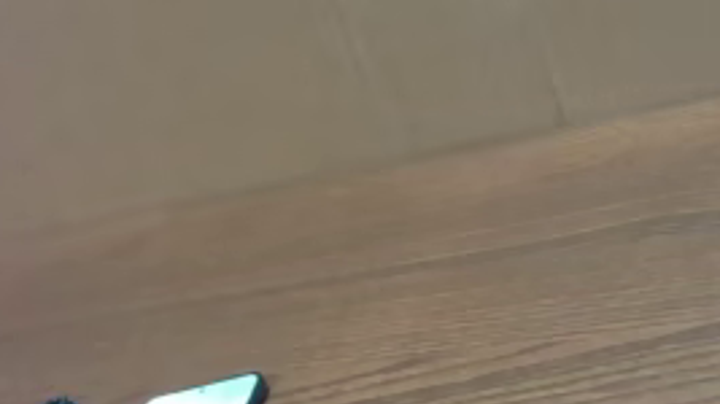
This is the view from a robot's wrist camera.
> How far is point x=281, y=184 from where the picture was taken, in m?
0.777 meters.
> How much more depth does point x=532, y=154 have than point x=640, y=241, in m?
0.157 meters.
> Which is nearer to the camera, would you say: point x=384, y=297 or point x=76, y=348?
Point x=384, y=297.
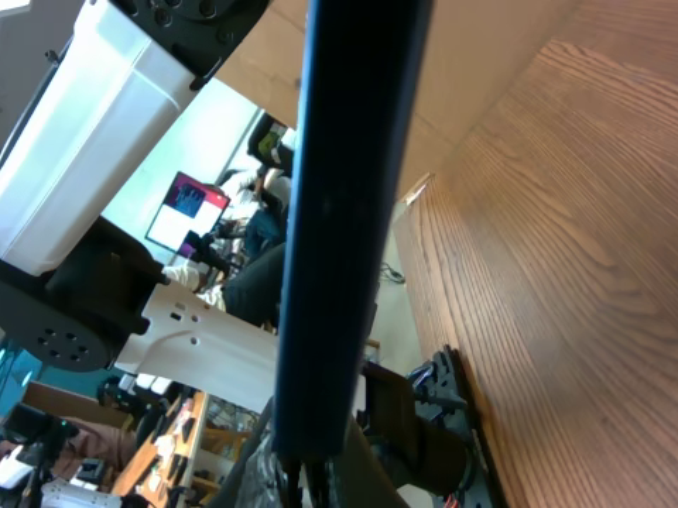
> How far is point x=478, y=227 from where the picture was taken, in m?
0.693 meters.
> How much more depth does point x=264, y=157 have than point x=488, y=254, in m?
2.884 meters.
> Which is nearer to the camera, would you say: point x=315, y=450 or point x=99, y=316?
Point x=315, y=450.
